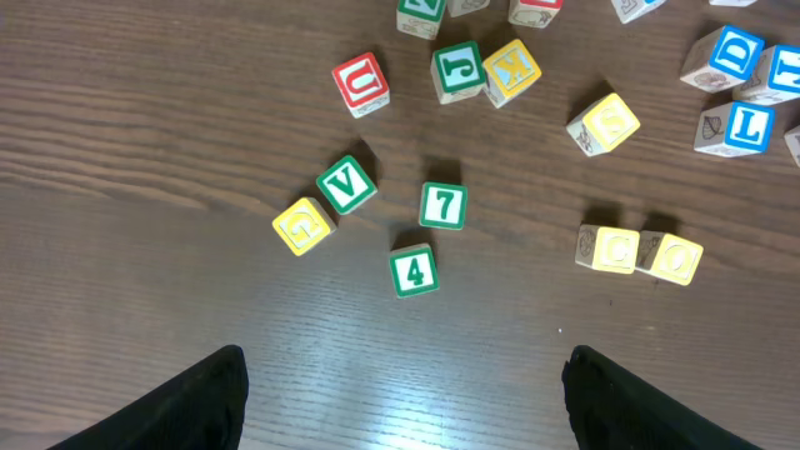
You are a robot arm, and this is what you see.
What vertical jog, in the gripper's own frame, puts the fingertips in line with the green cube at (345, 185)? 0.025 meters down.
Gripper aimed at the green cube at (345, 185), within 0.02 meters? Nope.
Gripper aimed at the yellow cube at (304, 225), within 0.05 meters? Nope.
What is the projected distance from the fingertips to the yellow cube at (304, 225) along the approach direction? 0.178 meters.
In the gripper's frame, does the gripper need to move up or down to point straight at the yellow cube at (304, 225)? Down.
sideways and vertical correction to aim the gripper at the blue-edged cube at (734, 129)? 0.228 meters right, then 0.010 meters up.
